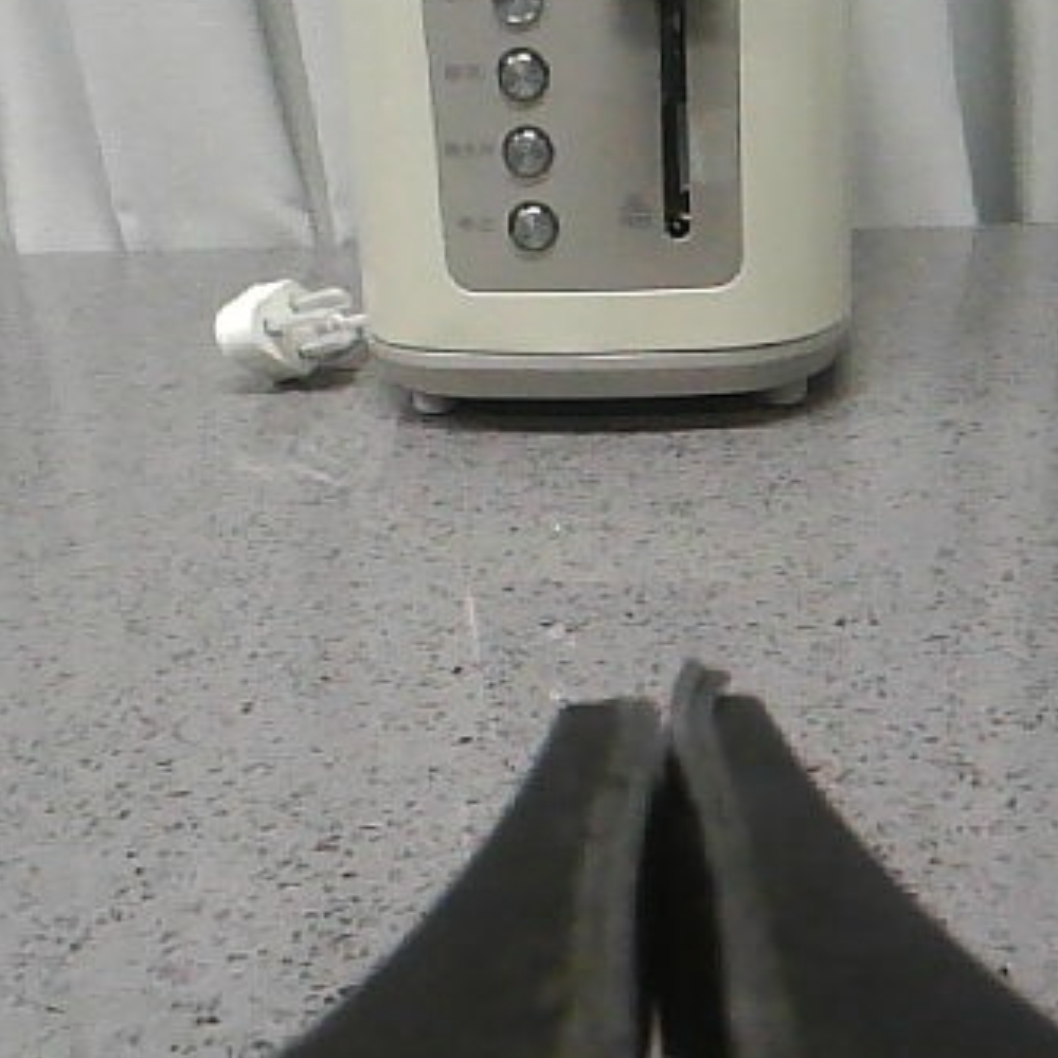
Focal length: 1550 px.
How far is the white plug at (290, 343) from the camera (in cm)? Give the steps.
Physical span ≈ 3.2 cm
Opposite edges: (290, 281), (290, 379)
Apparent span = 379 − 281 = 98 px
Depth = focal length × physical span ÷ apparent span = 1550 × 3.2 ÷ 98 = 50.6 cm
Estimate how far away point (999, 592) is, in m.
0.352
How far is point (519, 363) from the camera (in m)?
0.445
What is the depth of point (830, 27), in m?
0.422
